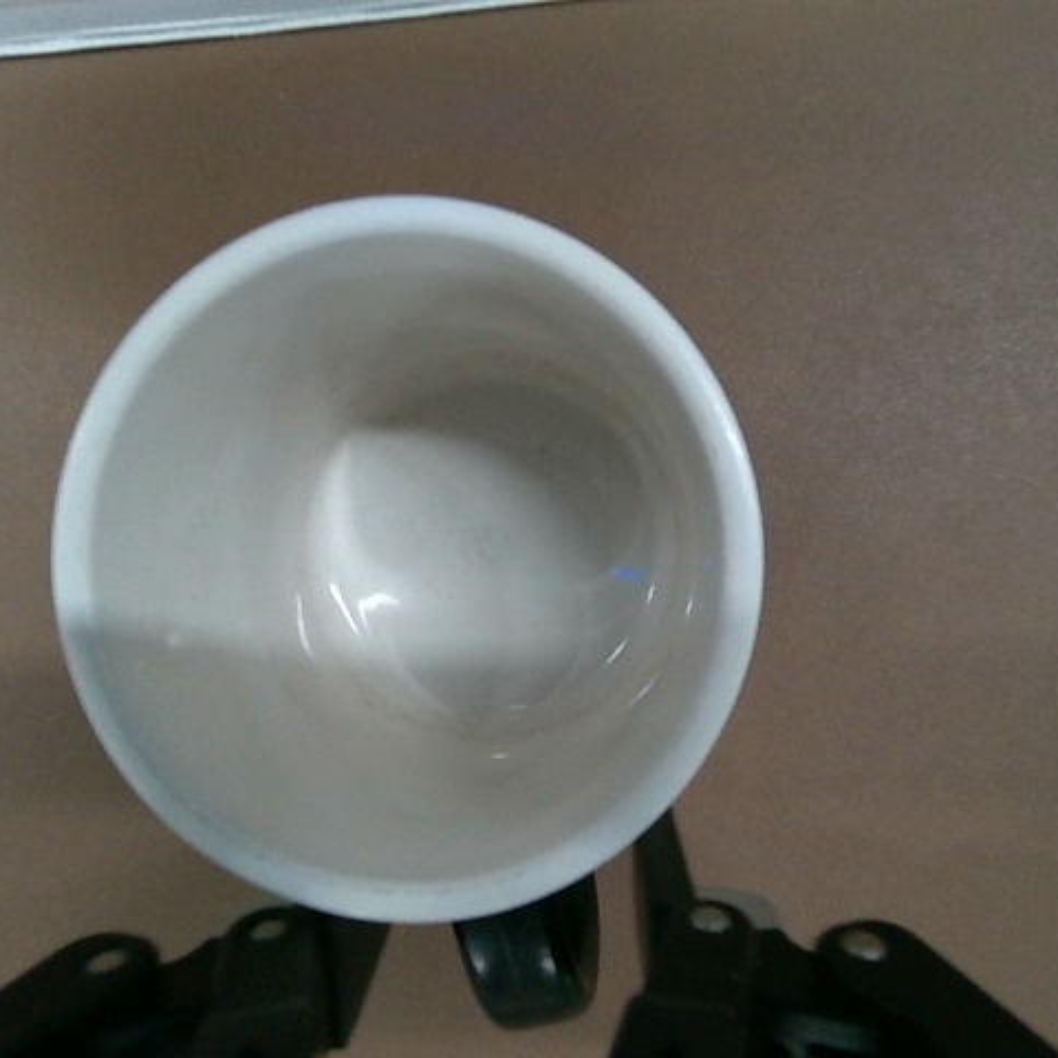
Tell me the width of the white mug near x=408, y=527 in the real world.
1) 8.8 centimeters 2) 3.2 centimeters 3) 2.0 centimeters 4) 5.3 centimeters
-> 1) 8.8 centimeters
